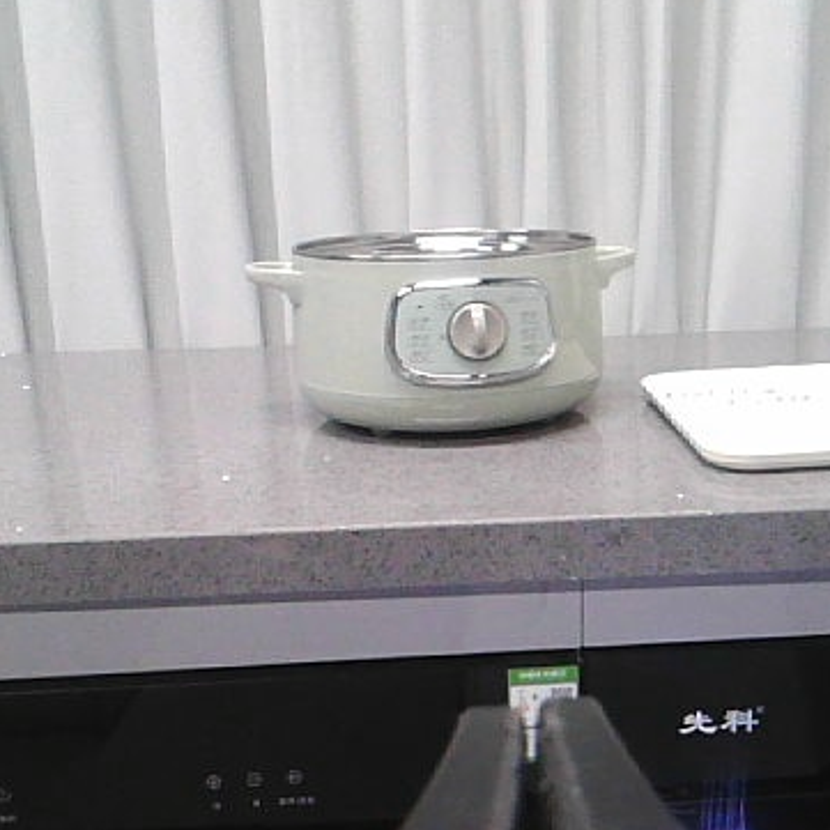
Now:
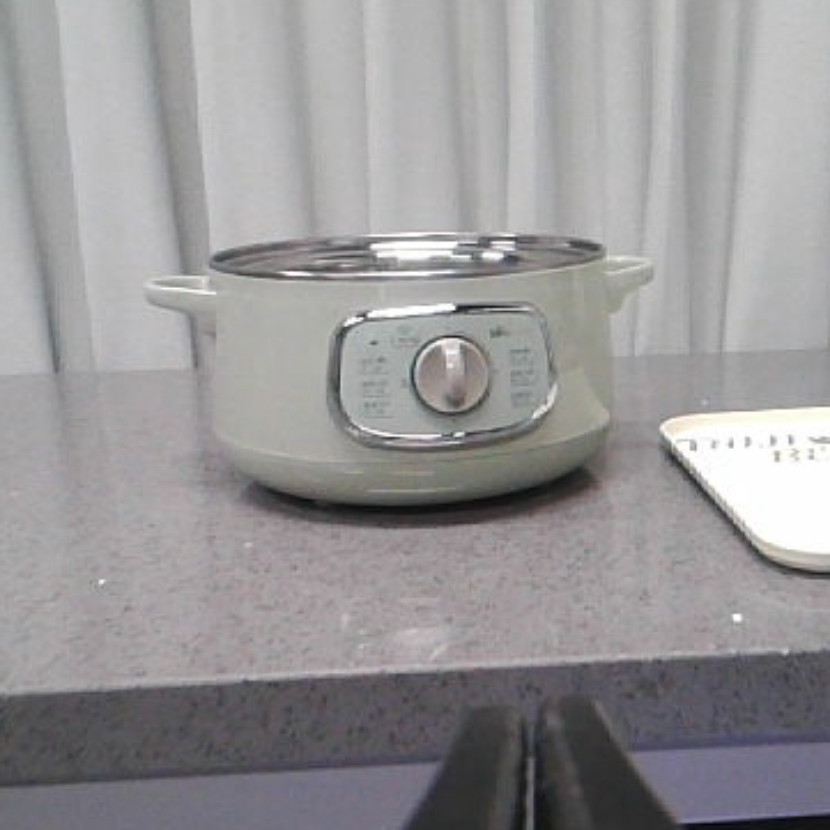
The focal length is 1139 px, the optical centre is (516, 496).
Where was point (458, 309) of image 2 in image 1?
[482, 282]
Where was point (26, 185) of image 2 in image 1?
[128, 192]
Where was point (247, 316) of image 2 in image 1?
[324, 289]
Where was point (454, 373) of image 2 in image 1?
[479, 329]
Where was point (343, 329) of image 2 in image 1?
[397, 298]
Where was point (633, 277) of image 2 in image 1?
[619, 261]
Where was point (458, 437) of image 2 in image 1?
[482, 378]
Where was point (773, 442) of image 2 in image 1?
[731, 392]
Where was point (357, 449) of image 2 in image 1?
[407, 387]
